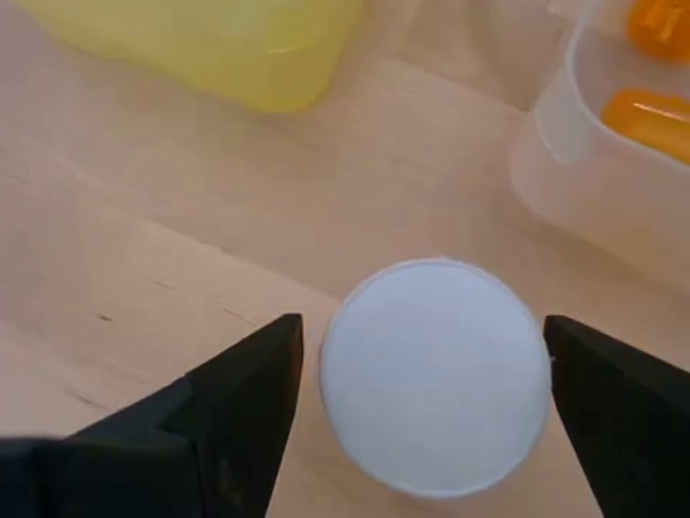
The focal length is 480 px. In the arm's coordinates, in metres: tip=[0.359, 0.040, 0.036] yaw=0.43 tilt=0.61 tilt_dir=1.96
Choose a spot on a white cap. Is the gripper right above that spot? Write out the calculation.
White cap: pixel (437, 371)
Going straight down, the gripper lands at: (433, 331)
Error right in the image ~ -0.001 m
Error up in the image ~ -0.009 m
Image right, in the arm's axes = (cos(yaw), sin(yaw)) = (cos(0.43), sin(0.43)) = (0.909, 0.417)
Image up, in the arm's axes = (-sin(yaw), cos(yaw)) = (-0.417, 0.909)
Move = error right * image right + error up * image up = -0.001 * (0.909, 0.417) + (-0.009) * (-0.417, 0.909) = (0.003, -0.009) m
New position = tip + move = (0.359, 0.040) + (0.003, -0.009) = (0.362, 0.031) m
Length of the move = sqrt(0.003**2 + (-0.009)**2) = 0.009 m
Lined up (within 0.02 m)? 0.009 < 0.02, so yes
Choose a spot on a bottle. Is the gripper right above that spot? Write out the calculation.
Bottle: pixel (689, 20)
Going straight down, the gripper lands at: (433, 331)
Error right in the image ~ 0.104 m
Error up in the image ~ 0.119 m
Image right, in the arm's axes = (cos(yaw), sin(yaw)) = (cos(0.43), sin(0.43)) = (0.909, 0.417)
Image up, in the arm's axes = (-sin(yaw), cos(yaw)) = (-0.417, 0.909)
Move = error right * image right + error up * image up = 0.104 * (0.909, 0.417) + 0.119 * (-0.417, 0.909) = (0.045, 0.152) m
New position = tip + move = (0.359, 0.040) + (0.045, 0.152) = (0.404, 0.192) m
Length of the move = sqrt(0.045**2 + 0.152**2) = 0.159 m
Lined up (within 0.02 m)? 0.159 >= 0.02, so no
